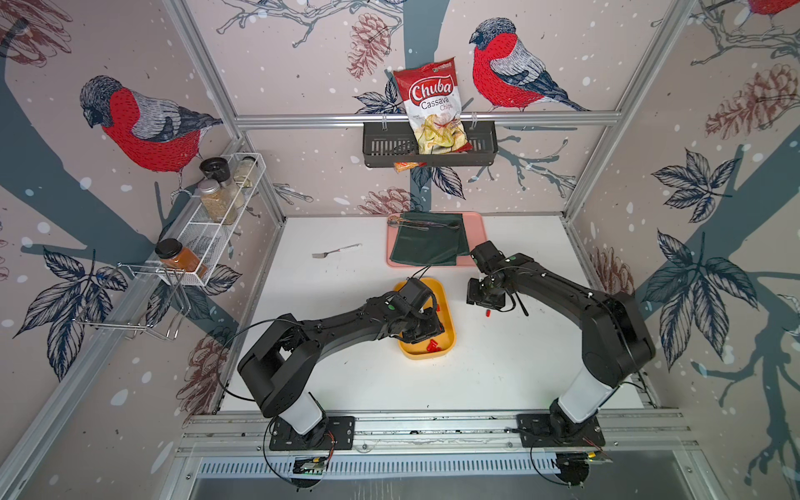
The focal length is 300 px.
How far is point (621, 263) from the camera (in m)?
0.977
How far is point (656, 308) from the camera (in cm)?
84.3
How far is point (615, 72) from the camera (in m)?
0.866
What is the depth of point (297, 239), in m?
1.179
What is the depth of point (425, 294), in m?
0.700
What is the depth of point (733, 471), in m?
0.652
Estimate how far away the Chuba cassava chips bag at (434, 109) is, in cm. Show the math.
Edge pixels: (408, 115), (461, 103)
Real size ~ 16.0 cm
Apparent size = sqrt((461 - 408)**2 + (115 - 103)**2) = 54 px
Depth = focal length * real size / apparent size = 300 * 16.0 / 54 = 88.9 cm
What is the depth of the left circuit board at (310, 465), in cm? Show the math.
Edge pixels: (292, 465), (327, 465)
Real size ~ 8.4 cm
Apparent size = 327 - 292 = 35 px
Depth = focal length * real size / apparent size = 300 * 8.4 / 35 = 72.0 cm
